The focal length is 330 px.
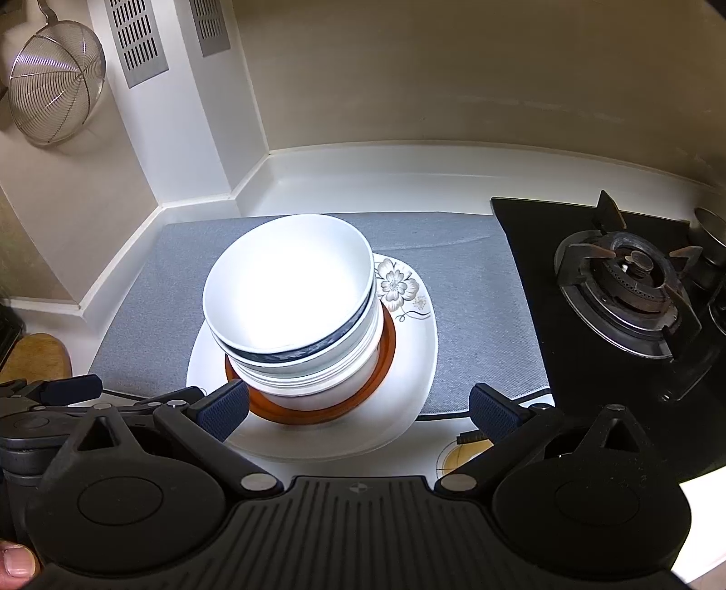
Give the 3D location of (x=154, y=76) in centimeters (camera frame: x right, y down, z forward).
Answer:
(-26.7, -30.4, 32.1)

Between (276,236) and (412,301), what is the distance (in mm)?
126

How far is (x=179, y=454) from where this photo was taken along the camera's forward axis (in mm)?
70

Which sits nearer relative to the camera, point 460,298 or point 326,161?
point 460,298

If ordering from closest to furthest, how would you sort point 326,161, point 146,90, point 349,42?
point 146,90 < point 349,42 < point 326,161

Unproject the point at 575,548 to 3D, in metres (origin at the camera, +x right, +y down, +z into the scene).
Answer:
(0.034, 0.038, 0.034)

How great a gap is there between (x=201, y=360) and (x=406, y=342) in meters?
0.181

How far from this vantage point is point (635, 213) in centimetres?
40.4

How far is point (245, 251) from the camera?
237mm

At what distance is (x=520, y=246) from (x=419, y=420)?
0.828 feet

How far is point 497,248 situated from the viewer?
0.362m

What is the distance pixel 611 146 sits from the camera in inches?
16.41

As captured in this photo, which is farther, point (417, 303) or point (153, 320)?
point (153, 320)

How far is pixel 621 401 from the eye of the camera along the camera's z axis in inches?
8.92

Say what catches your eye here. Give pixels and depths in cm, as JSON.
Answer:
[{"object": "gas burner", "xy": [631, 282], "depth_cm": 26.8}, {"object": "white floral plate", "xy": [409, 363], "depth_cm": 25.4}, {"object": "worktop", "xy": [363, 182], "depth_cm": 53.2}, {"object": "orange saucer", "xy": [386, 359], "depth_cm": 25.9}]

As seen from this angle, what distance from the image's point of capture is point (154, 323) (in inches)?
14.51

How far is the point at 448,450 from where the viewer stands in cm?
23.4

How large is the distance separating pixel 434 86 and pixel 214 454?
1.751ft
